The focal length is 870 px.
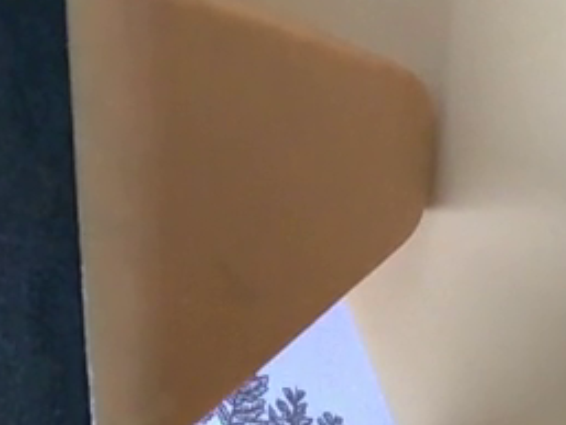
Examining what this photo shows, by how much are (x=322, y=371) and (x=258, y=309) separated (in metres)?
0.036

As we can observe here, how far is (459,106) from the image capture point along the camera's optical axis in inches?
3.27

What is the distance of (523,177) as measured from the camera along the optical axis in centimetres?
7.9

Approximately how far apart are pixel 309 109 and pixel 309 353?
0.141 ft

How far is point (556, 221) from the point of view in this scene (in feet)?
0.254

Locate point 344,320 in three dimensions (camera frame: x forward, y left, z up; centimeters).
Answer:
(9.9, -0.7, -1.2)

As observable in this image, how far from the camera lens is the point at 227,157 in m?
0.063

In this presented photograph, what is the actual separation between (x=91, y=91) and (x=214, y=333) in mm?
20

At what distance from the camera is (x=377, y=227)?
0.262 ft

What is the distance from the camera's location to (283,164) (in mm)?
68

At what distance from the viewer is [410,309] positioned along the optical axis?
91 mm

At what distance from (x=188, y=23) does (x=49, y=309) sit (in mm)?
21

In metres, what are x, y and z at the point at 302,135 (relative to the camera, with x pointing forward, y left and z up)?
(0.069, -0.002, 0.006)

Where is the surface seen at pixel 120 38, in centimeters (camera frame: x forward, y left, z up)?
(5.6, 1.0, 1.1)

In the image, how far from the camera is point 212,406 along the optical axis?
0.067 m

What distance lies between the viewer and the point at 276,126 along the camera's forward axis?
2.61 inches
